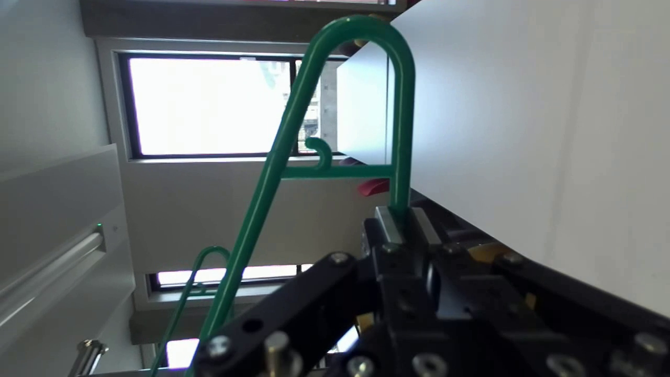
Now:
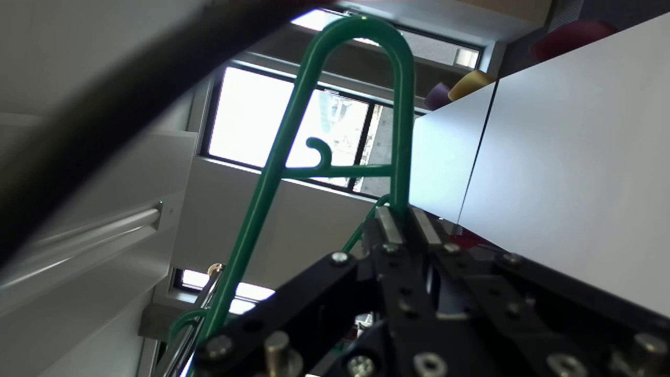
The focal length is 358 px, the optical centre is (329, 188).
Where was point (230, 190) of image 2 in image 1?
[176, 186]
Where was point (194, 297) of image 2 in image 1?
[179, 294]
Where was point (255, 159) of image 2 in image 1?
[197, 148]
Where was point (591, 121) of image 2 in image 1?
[458, 61]
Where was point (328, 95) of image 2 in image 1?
[247, 62]
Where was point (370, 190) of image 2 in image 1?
hidden
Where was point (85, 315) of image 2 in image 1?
[58, 354]
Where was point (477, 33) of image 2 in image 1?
out of view
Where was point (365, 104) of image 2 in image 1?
[286, 64]
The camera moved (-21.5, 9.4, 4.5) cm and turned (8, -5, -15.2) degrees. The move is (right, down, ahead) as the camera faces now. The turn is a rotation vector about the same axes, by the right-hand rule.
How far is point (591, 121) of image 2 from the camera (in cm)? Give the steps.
Match in image 1: (458, 61)
Lens distortion: small
With the camera's turn undone = (458, 61) rotated by (-8, 5, 15.2) degrees = (512, 153)
Parallax in x = 512 - 591 = -79 px
Pixels from centre = 512 - 329 = 183 px
Depth = (focal length * move right - pixels from centre * move ahead) / parallax = (358 * (-21.5) - 183 * 4.5) / (-79) = (-7697 - 823.5) / (-79) = -8520.5 / (-79) = 107.9 cm
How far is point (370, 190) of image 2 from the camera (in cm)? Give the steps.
Match in image 1: hidden, so can't triangulate
Depth ≈ 390.3 cm
